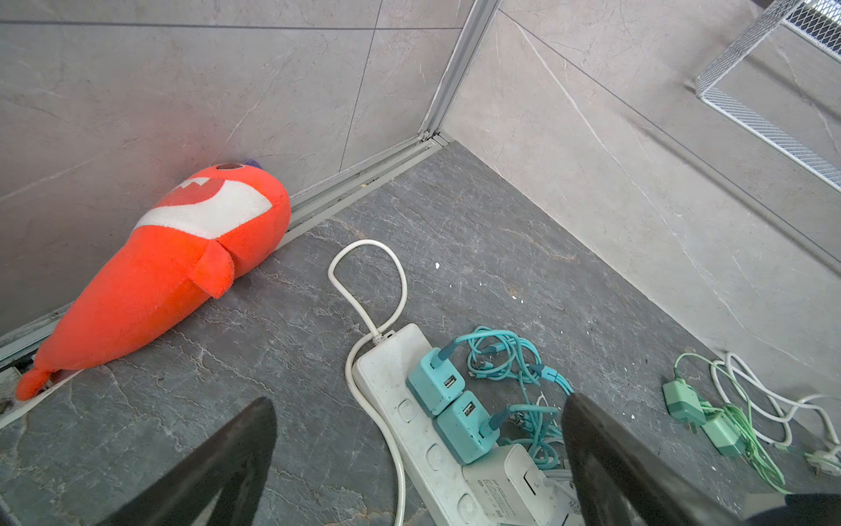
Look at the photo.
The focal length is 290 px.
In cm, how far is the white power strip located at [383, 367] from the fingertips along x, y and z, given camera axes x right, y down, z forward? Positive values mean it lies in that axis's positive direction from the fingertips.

(-3.4, 5.3, 18.3)

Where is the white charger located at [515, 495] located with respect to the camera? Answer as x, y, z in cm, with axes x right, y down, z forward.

(6.7, 16.3, 20.8)

